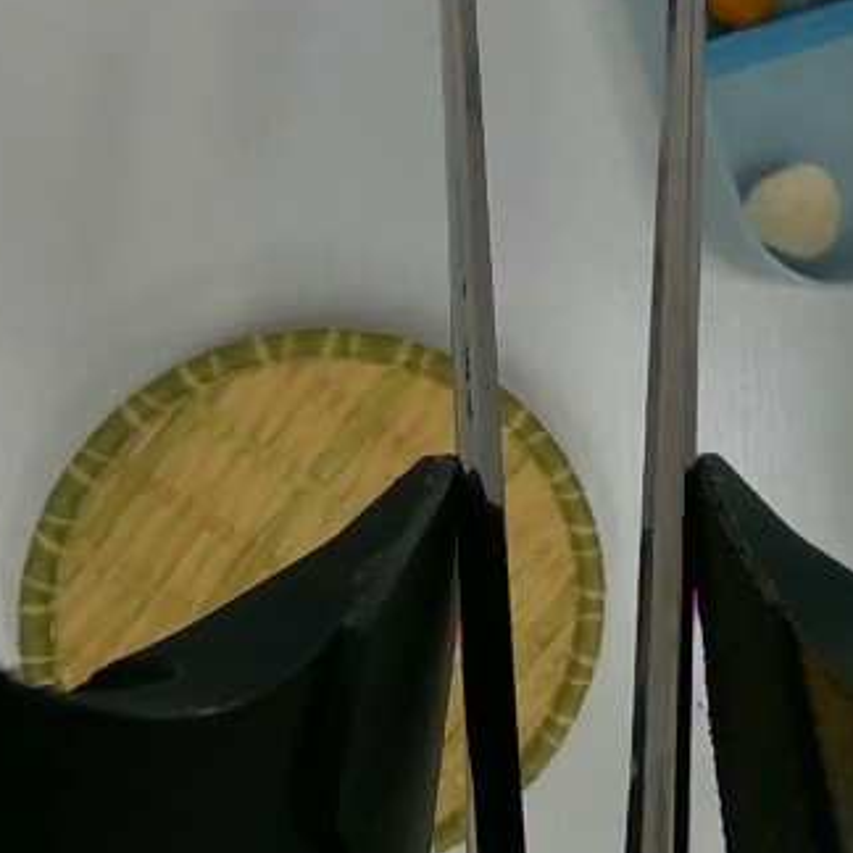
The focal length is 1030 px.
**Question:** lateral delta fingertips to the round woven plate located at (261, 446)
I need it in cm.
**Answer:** 9.6 cm to the left

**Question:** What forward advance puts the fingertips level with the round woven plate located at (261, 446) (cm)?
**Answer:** 10.1 cm

